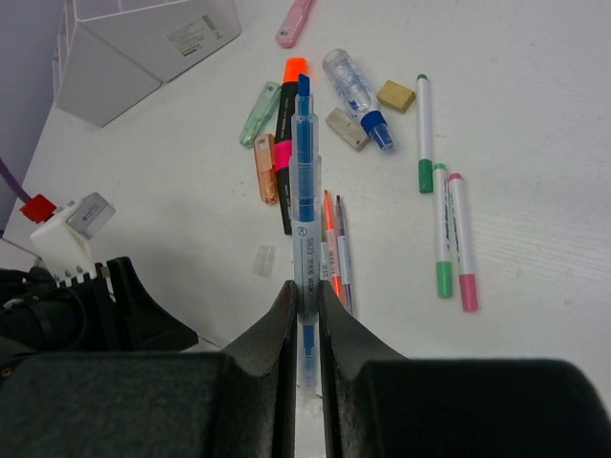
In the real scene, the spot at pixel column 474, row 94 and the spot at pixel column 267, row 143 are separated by 221 millimetres, point to point.
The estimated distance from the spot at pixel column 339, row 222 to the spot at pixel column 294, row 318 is 275 millimetres.
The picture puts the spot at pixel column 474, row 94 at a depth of 355 millimetres.
